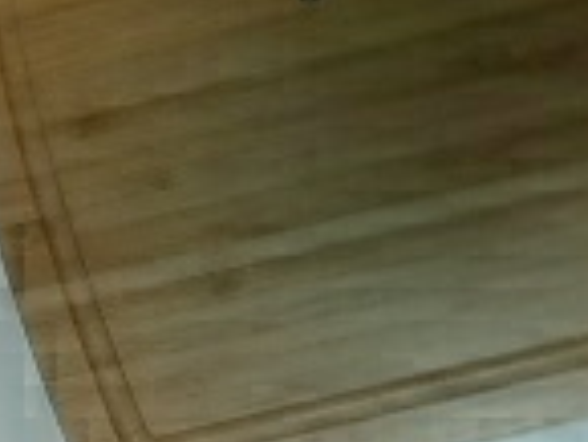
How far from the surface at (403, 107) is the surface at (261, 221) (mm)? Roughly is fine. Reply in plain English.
The estimated distance from the surface at (403, 107) to the surface at (261, 221) is 57 mm.
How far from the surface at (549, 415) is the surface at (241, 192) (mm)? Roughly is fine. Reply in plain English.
The estimated distance from the surface at (549, 415) to the surface at (241, 192) is 119 mm.
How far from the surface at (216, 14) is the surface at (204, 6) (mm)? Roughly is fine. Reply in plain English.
The estimated distance from the surface at (216, 14) to the surface at (204, 6) is 5 mm.
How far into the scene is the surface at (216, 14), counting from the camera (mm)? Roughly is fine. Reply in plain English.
From the viewpoint of this photo, the surface at (216, 14) is 406 mm away.
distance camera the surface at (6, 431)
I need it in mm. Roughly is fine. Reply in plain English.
The depth of the surface at (6, 431) is 417 mm.
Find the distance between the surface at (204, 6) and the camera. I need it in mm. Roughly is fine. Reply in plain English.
The scene depth at the surface at (204, 6) is 407 mm.
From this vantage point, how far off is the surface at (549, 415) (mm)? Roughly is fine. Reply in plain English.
The estimated depth of the surface at (549, 415) from the camera is 378 mm.
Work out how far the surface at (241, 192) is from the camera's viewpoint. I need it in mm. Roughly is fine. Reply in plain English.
The estimated depth of the surface at (241, 192) from the camera is 398 mm.
